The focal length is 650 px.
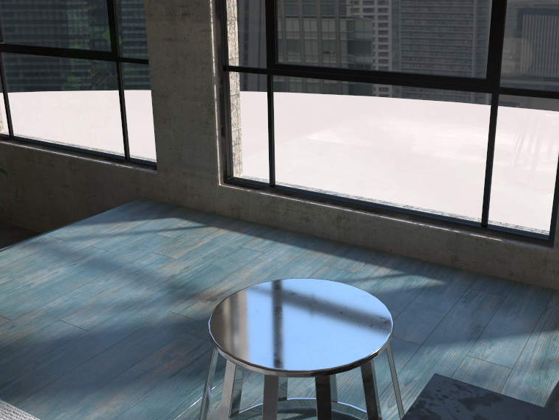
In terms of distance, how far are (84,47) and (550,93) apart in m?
2.75

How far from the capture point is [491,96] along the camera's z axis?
8.92 ft

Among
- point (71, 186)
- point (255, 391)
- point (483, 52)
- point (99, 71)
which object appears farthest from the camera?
point (71, 186)

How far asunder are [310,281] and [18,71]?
3.42m

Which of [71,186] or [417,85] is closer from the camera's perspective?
[417,85]

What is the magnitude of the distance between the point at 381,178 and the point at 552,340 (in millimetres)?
1107

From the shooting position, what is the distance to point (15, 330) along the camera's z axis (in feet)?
8.30

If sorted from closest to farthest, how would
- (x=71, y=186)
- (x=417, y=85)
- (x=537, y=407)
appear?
(x=537, y=407) < (x=417, y=85) < (x=71, y=186)

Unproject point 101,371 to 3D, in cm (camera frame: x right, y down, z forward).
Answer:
(-61, 55, 225)

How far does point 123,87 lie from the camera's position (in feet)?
12.9

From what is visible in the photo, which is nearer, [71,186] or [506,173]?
[506,173]

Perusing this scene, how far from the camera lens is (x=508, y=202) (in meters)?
2.81

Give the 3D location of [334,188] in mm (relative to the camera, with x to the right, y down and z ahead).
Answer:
(280, -108, 3295)

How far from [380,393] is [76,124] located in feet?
9.65

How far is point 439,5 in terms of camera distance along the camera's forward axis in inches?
107

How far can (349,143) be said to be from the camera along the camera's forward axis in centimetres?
317

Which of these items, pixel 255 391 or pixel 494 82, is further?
pixel 494 82

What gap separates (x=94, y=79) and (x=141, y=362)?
7.52 ft

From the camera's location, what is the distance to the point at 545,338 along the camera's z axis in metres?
2.38

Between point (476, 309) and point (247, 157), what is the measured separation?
1.52m

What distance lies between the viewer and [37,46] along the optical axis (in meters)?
4.24

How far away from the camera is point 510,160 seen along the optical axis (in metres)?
2.75

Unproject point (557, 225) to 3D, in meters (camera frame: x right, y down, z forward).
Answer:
(1.15, 0.06, 2.65)
